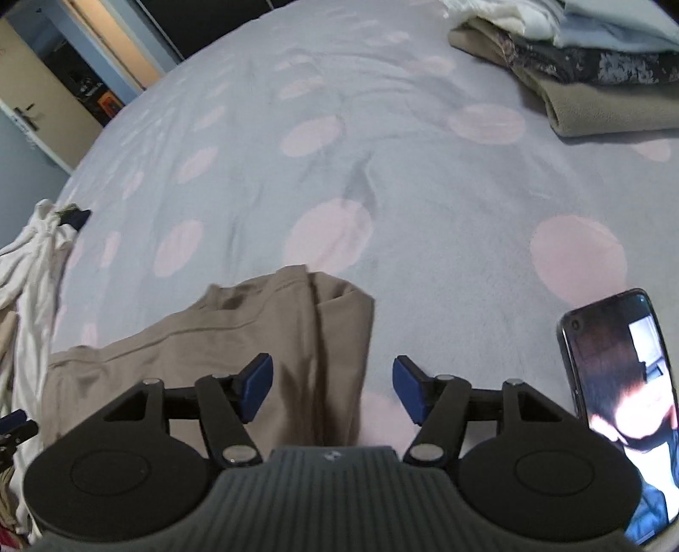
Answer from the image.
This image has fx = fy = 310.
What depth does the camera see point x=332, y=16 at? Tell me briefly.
That's 58.3 centimeters.

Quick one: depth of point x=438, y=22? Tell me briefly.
I'd estimate 38.2 centimeters.

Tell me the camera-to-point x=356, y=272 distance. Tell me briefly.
21.3 centimeters.

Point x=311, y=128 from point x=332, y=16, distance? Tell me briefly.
Best guess: 56.9 centimeters.

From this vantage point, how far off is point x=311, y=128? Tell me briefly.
Somewhere near 31.9 centimeters.

